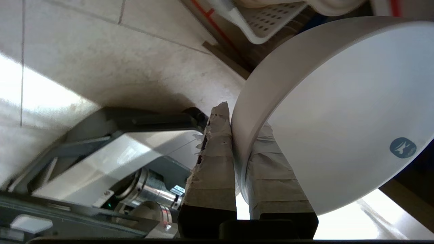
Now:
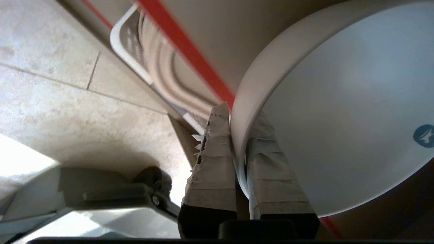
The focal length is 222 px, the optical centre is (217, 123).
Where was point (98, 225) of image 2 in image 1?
[149, 149]
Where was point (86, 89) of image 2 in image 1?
[119, 23]
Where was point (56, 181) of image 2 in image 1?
[102, 117]
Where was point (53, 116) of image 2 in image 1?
[89, 55]
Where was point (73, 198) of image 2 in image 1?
[124, 123]
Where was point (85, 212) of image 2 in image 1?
[137, 134]
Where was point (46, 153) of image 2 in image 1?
[87, 96]
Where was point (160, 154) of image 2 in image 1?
[195, 96]
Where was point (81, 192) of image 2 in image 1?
[130, 119]
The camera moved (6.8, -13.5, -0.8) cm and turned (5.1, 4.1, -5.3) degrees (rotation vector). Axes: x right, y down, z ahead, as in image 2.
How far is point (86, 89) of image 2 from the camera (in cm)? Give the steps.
Match in image 1: (119, 23)
Lens distortion: small
With the camera's turn undone = (119, 23) rotated by (-5.1, -4.1, 5.3) degrees = (112, 34)
Disparity in y = 34 - 89 = -55 px
Pixels from centre = 34 - 123 = -89 px
Depth = (focal length × move down - pixels from centre × move ahead) / disparity = (222 × (-13.5) - (-89) × (-0.8)) / (-55) = (-2997 - 71.2) / (-55) = -3068.2 / (-55) = 55.8 cm
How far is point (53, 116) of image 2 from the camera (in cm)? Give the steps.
Match in image 1: (89, 55)
Lens distortion: small
With the camera's turn undone = (89, 55) rotated by (-5.1, -4.1, 5.3) degrees = (77, 61)
Disparity in y = 61 - 116 = -55 px
Pixels from centre = 61 - 123 = -62 px
Depth = (focal length × move down - pixels from centre × move ahead) / disparity = (222 × (-13.5) - (-62) × (-0.8)) / (-55) = (-2997 - 49.6) / (-55) = -3046.6 / (-55) = 55.4 cm
